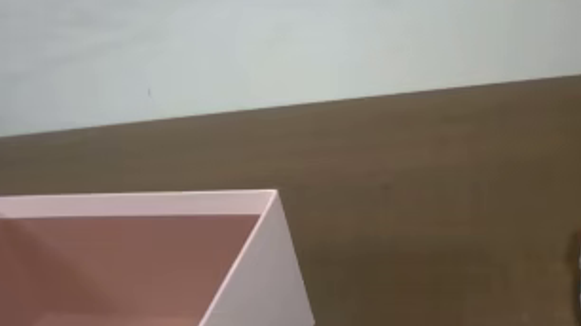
<question>Give me the depth of pixel (204,120). Give it in cm.</question>
<answer>67.3 centimetres.</answer>
<question>How far away from the viewer does pixel (226,317) sit? Give it in cm.</question>
<answer>25.4 centimetres.</answer>
<question>Compare the depth of pixel (6,129) and pixel (367,173). Which is farther?</question>
<answer>Pixel (6,129).</answer>
<question>From the viewpoint of this shot, is pixel (456,6) under 90 centimetres away? (Y/N)</question>
<answer>Y.</answer>
<question>What's the camera's distance to pixel (437,251)? Give it in cm.</question>
<answer>38.5 centimetres.</answer>
